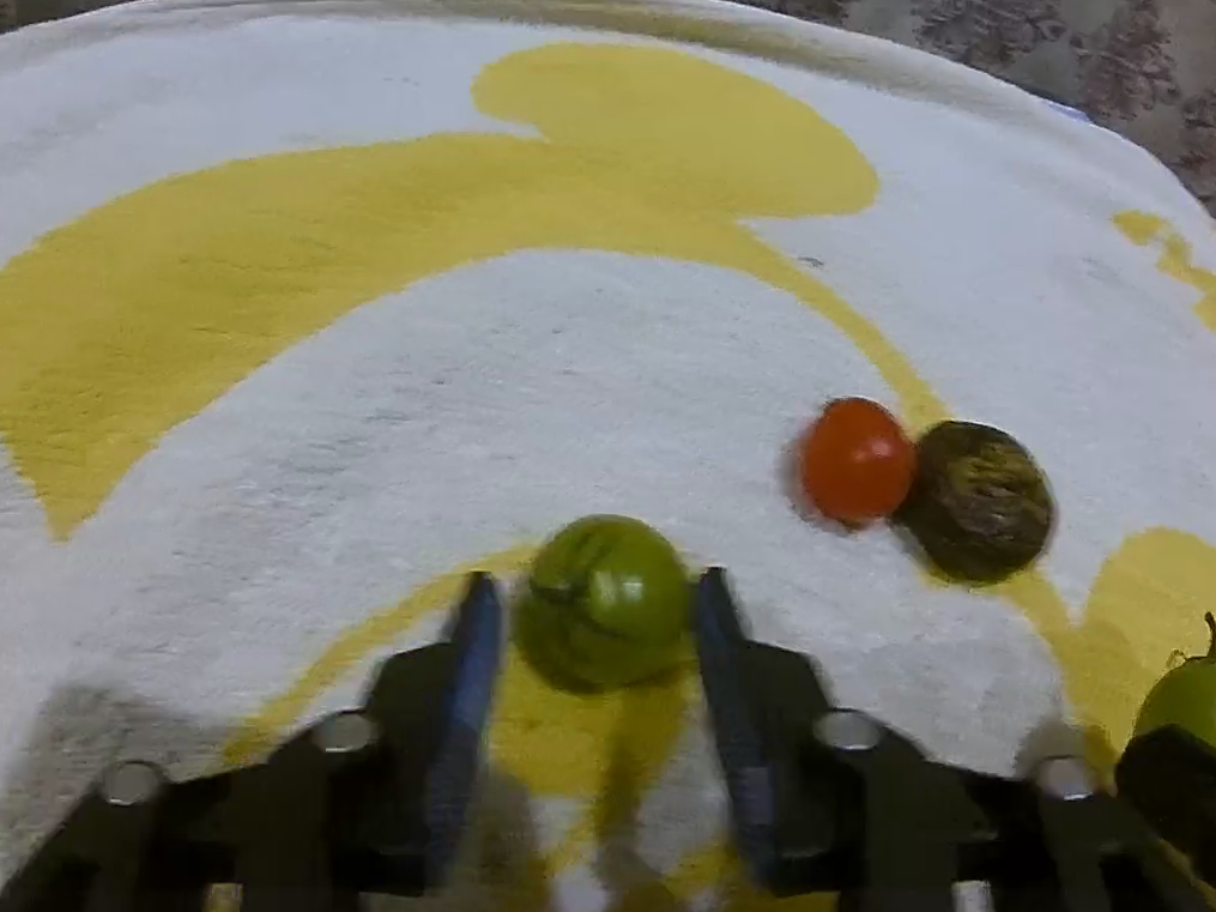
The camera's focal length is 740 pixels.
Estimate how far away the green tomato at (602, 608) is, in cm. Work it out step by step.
True size ≈ 2.9 cm
Endpoints: (602, 515), (602, 687)
Apparent size = 687 - 515 = 172 px
Depth = focal length * true size / apparent size = 740 * 2.9 / 172 = 12.5 cm
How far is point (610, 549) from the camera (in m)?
0.118
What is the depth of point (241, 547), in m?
0.125
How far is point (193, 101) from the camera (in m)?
0.209
